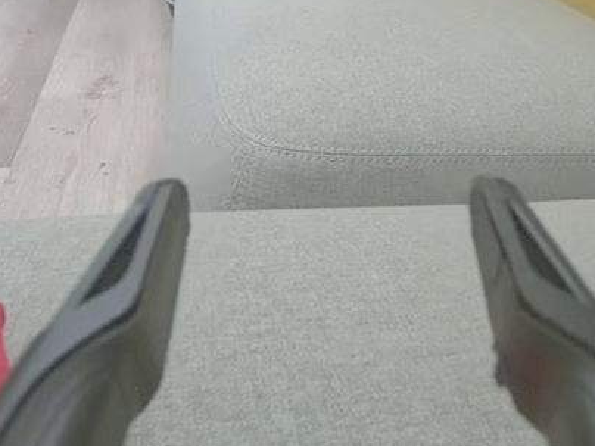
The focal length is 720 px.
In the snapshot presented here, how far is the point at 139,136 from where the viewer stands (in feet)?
4.212

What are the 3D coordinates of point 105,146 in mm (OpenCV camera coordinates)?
(-328, -132, 1243)

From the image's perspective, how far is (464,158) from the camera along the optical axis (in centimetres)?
55.6

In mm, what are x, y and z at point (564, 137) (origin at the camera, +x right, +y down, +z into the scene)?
(219, -70, 578)

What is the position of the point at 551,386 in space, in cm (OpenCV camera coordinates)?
(2.8, 1.8, 8.0)

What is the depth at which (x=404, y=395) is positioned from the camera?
248 mm

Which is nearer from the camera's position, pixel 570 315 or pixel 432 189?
pixel 570 315

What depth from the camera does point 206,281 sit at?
0.305 meters

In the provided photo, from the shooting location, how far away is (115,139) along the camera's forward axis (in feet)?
4.154

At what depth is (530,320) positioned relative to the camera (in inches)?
3.16

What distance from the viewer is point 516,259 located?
87mm

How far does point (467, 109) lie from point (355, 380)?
1.252 feet

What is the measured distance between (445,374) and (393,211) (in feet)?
0.473

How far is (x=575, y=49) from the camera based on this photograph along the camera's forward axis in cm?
72.0

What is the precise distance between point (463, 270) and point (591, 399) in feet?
0.851

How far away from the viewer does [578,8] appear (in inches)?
42.12

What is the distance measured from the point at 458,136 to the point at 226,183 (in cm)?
18.6

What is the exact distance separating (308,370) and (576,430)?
0.614 feet

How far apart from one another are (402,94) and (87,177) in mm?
689
